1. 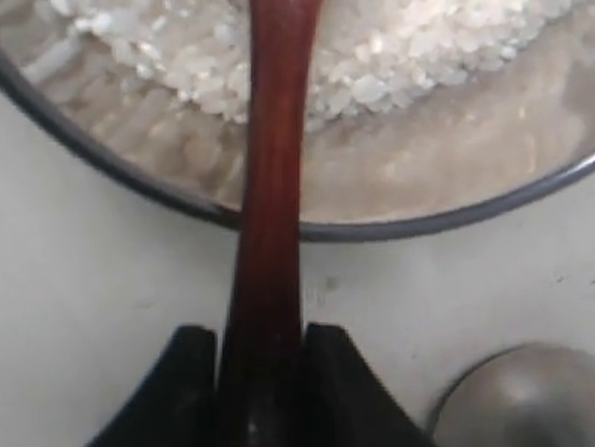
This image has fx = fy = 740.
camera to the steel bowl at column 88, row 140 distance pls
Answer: The camera is 95 mm from the steel bowl at column 88, row 140.
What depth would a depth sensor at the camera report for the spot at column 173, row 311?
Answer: Close to 199 mm.
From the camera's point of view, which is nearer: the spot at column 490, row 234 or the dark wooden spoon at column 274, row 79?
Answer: Should be the dark wooden spoon at column 274, row 79.
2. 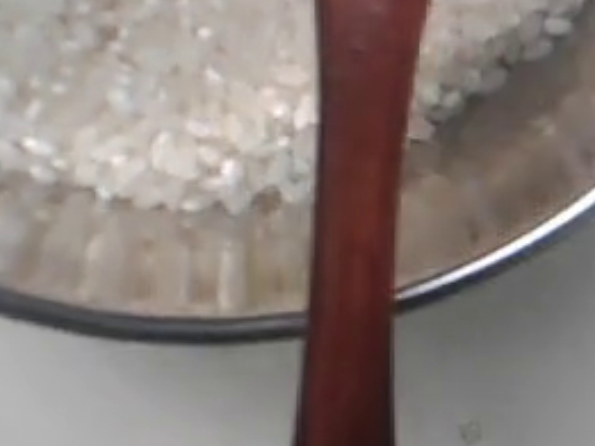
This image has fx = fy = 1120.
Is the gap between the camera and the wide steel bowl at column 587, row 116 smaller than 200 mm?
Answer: yes
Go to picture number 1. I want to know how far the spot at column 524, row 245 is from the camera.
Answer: It's roughly 225 mm from the lens.
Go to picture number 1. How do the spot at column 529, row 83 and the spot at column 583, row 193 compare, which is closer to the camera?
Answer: Closer: the spot at column 529, row 83
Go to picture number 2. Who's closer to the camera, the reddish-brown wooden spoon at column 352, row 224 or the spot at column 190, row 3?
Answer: It looks like the reddish-brown wooden spoon at column 352, row 224 is nearer.
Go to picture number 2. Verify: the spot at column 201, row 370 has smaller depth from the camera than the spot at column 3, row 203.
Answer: no
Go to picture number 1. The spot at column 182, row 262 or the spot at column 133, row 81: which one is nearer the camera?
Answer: The spot at column 133, row 81 sits closer.
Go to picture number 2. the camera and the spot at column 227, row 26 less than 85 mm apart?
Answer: no
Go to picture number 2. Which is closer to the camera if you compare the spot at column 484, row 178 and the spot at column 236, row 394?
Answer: Going with the spot at column 484, row 178.
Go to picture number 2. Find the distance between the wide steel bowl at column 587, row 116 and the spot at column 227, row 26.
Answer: Approximately 46 mm.
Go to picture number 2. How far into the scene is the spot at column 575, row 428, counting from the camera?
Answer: Depth: 218 mm.
